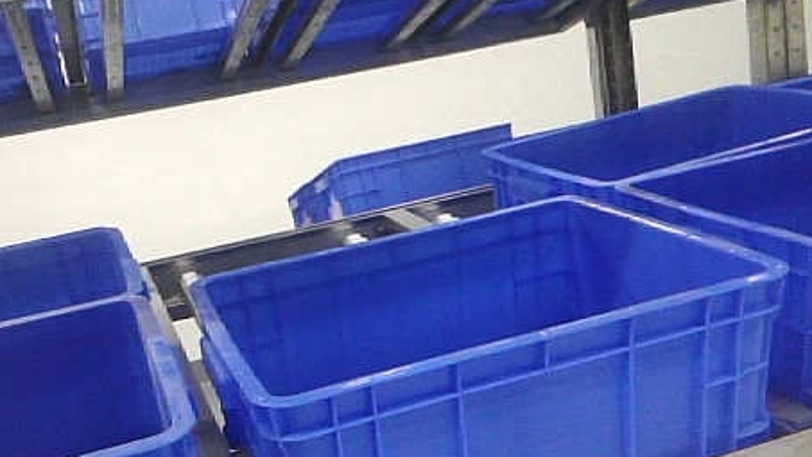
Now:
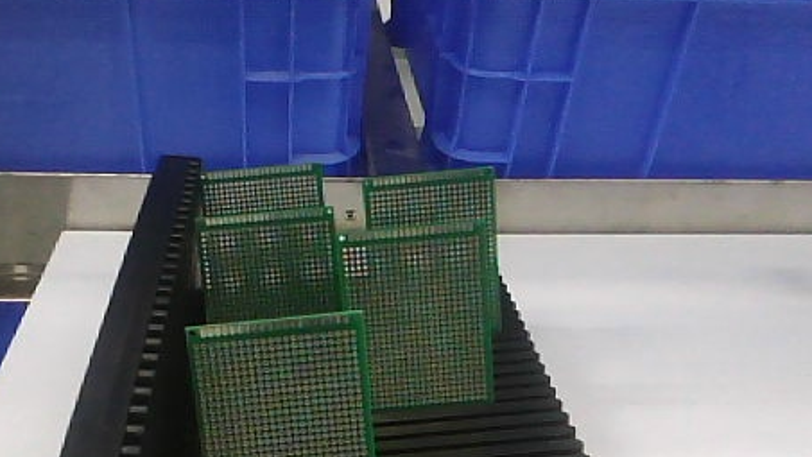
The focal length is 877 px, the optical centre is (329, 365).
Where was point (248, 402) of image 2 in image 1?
out of view
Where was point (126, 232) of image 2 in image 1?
out of view
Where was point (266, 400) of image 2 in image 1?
out of view
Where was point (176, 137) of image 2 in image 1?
out of view
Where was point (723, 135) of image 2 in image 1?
out of view
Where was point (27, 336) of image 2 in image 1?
out of view
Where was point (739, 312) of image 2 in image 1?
out of view
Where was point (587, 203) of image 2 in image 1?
out of view
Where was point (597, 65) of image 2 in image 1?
out of view
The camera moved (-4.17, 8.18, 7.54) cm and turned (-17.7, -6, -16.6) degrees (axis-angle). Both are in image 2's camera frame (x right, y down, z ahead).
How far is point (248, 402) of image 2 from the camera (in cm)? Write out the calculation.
Match in image 1: out of view, so can't triangulate
Depth by eye ≈ 30.1 cm
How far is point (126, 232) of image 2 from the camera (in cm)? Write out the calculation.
Match in image 1: out of view, so can't triangulate
Depth by eye ≈ 56.9 cm
